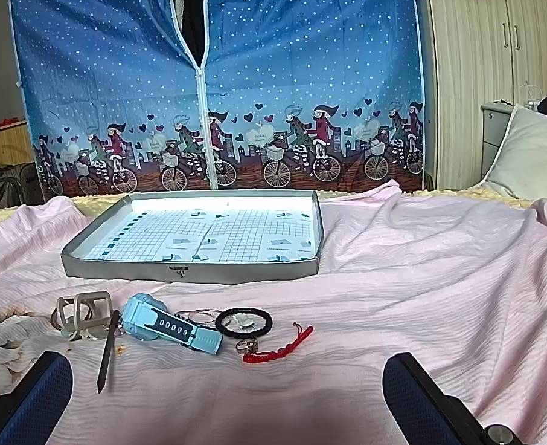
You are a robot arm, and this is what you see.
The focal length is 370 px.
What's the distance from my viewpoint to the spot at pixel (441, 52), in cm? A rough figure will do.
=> 117 centimetres.
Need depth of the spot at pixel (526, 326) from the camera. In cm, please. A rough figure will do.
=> 29 centimetres from the camera.
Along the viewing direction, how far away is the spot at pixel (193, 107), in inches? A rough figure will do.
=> Around 47 inches.
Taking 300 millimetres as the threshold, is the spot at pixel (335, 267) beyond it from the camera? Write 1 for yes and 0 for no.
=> 1
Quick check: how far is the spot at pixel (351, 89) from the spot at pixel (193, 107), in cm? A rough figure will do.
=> Roughly 53 centimetres.
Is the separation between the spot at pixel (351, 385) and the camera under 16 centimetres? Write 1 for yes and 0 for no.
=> 0
